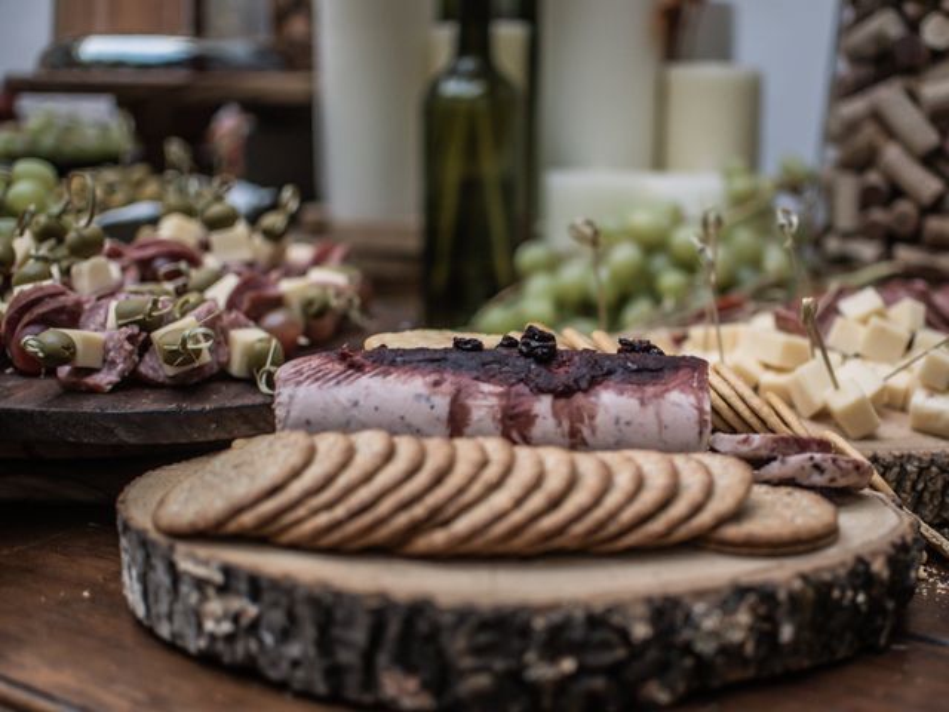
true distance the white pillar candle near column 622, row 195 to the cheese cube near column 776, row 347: 493 mm
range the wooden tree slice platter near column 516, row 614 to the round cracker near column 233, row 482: 123 mm
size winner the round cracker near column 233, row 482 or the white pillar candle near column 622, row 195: the white pillar candle
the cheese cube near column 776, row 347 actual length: 33 mm
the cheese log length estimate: 170 mm
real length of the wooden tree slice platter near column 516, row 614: 274 mm
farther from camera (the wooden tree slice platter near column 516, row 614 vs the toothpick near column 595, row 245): the toothpick
